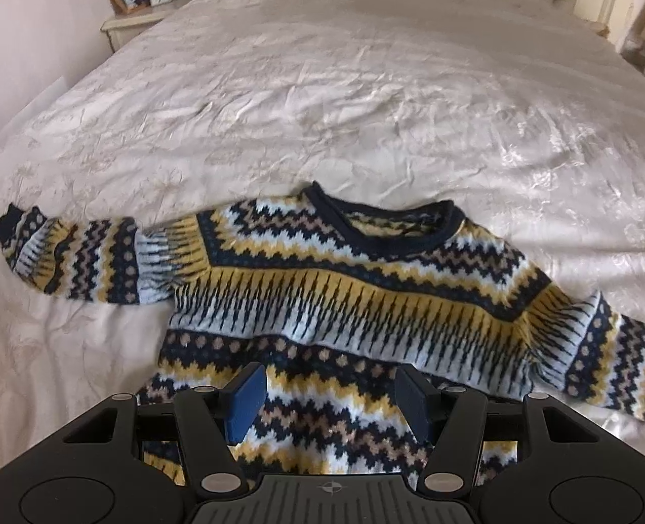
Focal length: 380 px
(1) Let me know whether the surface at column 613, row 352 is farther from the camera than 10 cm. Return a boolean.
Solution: true
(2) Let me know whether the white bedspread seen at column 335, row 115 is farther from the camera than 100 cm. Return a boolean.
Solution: false
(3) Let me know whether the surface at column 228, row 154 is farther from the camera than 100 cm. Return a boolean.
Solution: false
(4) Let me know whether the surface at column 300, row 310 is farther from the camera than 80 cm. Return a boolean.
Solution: false
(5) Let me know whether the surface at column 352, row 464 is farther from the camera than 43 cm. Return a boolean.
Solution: false
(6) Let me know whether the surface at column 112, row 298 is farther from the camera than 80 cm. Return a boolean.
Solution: false
